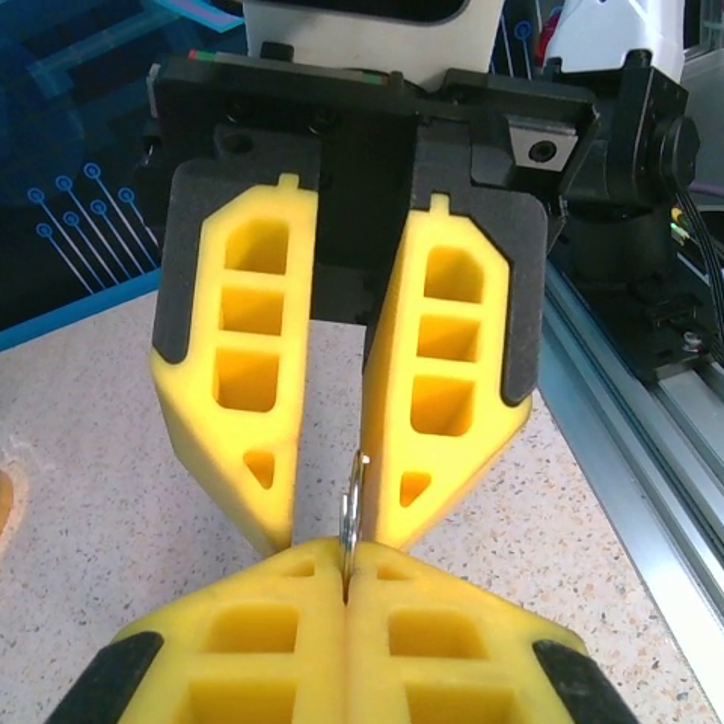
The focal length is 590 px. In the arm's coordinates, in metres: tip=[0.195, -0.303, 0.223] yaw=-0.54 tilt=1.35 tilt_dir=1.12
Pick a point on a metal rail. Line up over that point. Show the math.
Metal rail: at (717, 392)
Going straight down, the gripper lands: below the image
Gap right in the image ≈ 0.143 m
Gap up in the image ≈ 0.193 m
Image right, in the arm's axes = (cos(yaw), sin(yaw)) = (cos(-0.54), sin(-0.54)) = (0.858, -0.514)
Image up, in the arm's axes = (-sin(yaw), cos(yaw)) = (0.514, 0.858)
Move = gap right × image right + gap up × image up = 0.143 × (0.858, -0.514) + 0.193 × (0.514, 0.858) = (0.222, 0.092) m
Target = tip + move = (0.195, -0.303) + (0.222, 0.092) = (0.417, -0.211) m
Length of the move = √(0.222² + 0.092²) = 0.240 m
Lined up already (within 0.02 m)? 0.240 ≥ 0.02, so no
